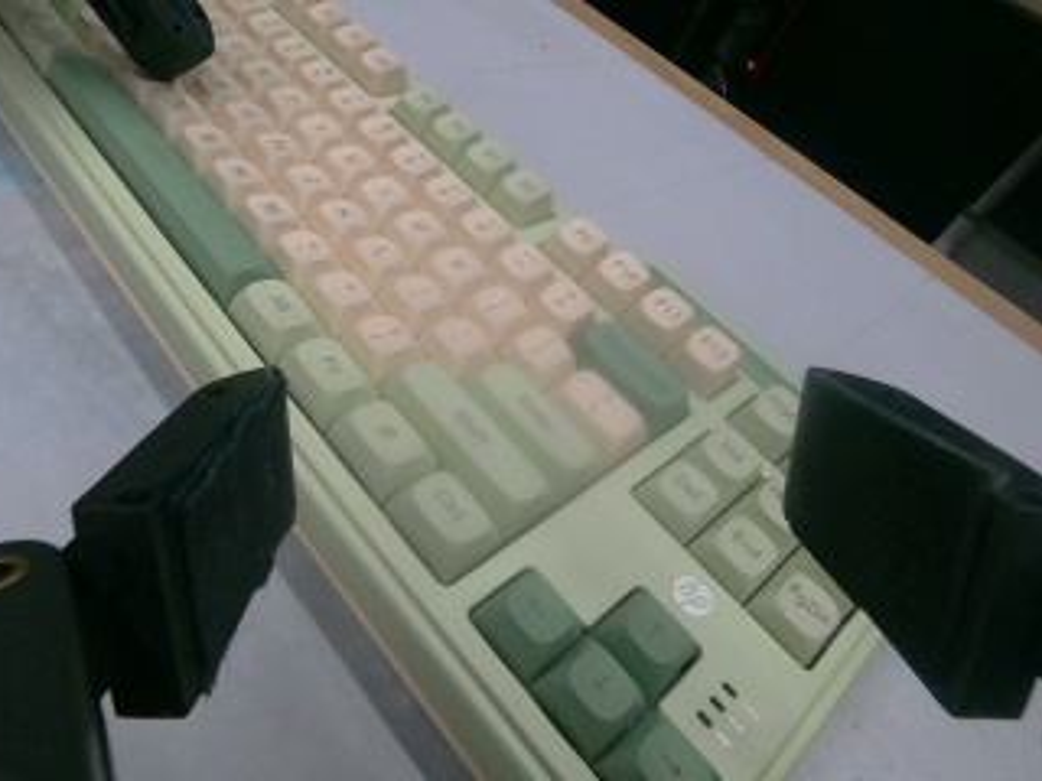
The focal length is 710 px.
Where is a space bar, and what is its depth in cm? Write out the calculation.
Position in the image: (210, 239)
Opposite edges: (134, 191), (177, 156)
Span in pixels = sqrt((177 - 134)**2 + (191 - 156)**2) = 55 px
Real span ~ 1.6 cm
Depth = focal length * real span / span in pixels = 710 * 1.6 / 55 = 20.7 cm
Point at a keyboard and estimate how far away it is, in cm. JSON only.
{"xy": [545, 418], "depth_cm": 18.3}
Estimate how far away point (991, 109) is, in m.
1.38
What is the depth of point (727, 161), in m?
0.41
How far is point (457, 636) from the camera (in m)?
0.14
